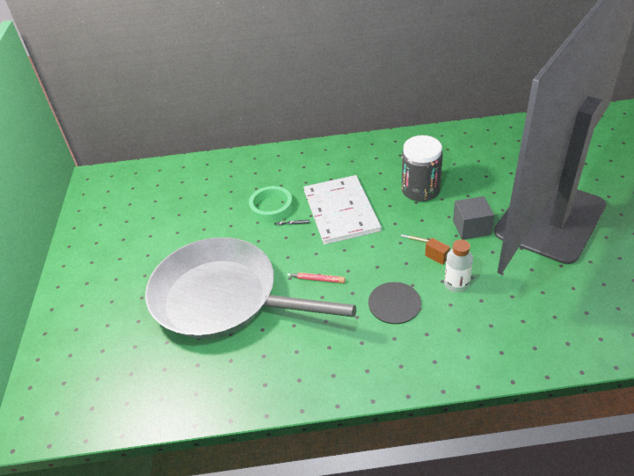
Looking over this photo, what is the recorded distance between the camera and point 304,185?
55.06 inches

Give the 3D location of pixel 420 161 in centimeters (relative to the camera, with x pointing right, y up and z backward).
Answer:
(21.3, 15.7, -124.8)

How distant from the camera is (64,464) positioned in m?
0.982

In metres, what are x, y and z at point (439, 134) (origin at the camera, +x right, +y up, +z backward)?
(0.302, 0.257, -1.499)

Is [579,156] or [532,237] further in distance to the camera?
[532,237]

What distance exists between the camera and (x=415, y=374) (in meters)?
1.022

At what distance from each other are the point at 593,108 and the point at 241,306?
72.1 centimetres

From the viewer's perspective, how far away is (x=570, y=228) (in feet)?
4.004

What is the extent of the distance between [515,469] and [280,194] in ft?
2.669

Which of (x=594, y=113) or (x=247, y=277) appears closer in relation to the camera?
(x=594, y=113)

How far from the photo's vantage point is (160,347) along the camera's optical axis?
110.3cm

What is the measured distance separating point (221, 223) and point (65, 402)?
47.3cm

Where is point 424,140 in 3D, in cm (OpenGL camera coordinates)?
(22.7, 20.6, -128.2)

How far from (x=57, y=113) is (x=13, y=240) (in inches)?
17.89

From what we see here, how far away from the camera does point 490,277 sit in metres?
1.158

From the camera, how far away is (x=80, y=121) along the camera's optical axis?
1.510m

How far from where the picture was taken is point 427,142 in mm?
1277

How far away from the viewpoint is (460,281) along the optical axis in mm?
1115

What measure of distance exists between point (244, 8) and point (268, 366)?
79.3 cm

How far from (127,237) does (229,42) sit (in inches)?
19.72
